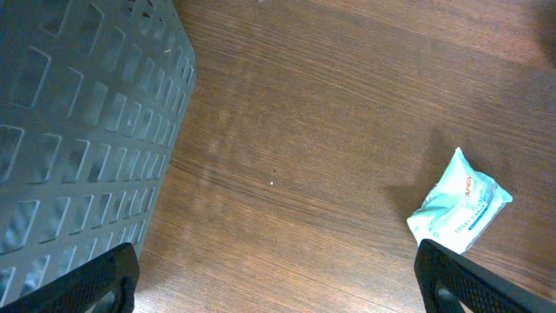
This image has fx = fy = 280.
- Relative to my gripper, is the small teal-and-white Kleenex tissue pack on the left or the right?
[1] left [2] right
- 2
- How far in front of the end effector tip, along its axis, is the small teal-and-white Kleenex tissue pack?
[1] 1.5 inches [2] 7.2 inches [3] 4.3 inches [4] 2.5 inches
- 2
